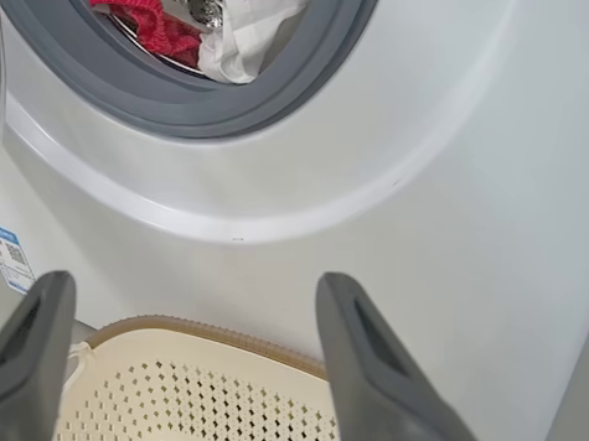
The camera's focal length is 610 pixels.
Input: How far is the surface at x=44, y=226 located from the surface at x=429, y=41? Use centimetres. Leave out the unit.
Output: 40.9
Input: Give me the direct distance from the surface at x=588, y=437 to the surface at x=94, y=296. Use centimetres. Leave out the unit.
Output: 46.0
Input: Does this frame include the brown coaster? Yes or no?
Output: no
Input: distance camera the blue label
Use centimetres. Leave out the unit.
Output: 63.4
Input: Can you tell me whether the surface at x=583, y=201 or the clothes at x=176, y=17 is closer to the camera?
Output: surface at x=583, y=201
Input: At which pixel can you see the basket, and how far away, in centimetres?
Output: x=128, y=440, 54.3 centimetres
